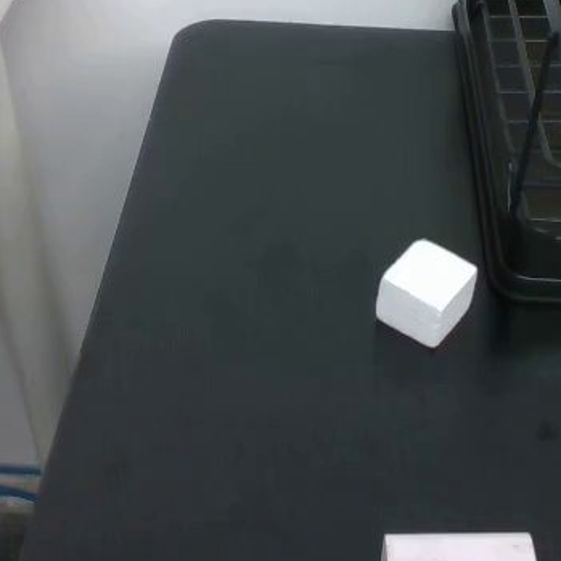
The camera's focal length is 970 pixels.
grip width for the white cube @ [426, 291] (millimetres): 45
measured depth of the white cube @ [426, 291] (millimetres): 455
